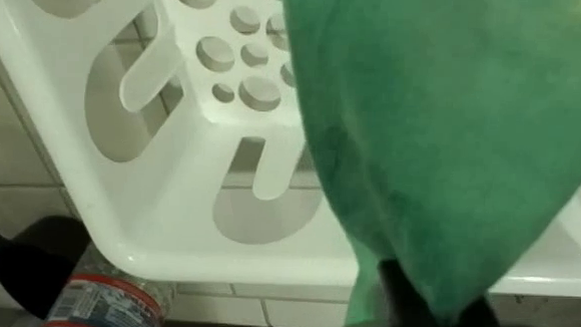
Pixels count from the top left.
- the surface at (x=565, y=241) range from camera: 314 mm
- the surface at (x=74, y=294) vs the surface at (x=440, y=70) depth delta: 274 mm
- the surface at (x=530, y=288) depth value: 328 mm
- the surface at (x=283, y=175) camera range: 389 mm
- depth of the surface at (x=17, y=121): 493 mm
